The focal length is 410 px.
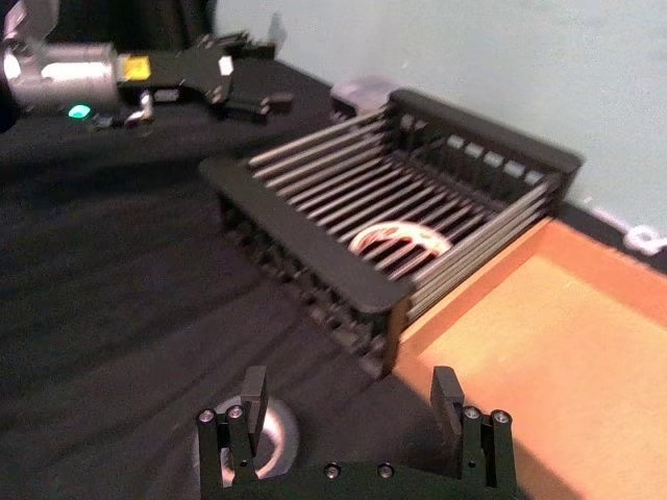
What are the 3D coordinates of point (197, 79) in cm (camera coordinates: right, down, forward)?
(-12.6, -16.0, 37.0)

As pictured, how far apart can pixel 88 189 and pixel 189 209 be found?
13.6 centimetres

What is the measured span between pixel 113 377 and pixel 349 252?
195 millimetres

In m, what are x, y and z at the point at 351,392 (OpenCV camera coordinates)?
(0.011, 0.095, 0.287)

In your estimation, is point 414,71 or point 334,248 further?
point 414,71

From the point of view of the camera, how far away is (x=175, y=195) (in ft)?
1.531

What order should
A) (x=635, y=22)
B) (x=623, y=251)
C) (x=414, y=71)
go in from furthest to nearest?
(x=414, y=71) → (x=623, y=251) → (x=635, y=22)

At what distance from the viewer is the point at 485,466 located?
0.140m

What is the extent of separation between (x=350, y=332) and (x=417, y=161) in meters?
0.254

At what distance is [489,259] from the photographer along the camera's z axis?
33.4 cm

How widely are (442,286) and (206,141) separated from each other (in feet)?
1.364

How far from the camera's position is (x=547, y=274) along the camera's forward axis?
37.0cm

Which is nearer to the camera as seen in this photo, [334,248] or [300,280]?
[334,248]

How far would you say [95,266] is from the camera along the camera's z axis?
1.246 ft

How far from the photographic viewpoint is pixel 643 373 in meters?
0.296

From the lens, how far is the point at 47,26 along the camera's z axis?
1.150 feet

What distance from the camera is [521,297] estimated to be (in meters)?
0.349

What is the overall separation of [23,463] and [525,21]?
1.843ft

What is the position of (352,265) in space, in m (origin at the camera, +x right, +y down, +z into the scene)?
(0.010, 0.006, 0.255)

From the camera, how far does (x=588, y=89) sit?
0.398 meters

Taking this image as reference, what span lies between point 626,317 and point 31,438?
17.59 inches

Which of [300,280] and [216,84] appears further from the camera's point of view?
[216,84]

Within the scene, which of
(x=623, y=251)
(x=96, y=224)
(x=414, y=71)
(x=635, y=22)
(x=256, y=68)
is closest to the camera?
(x=635, y=22)
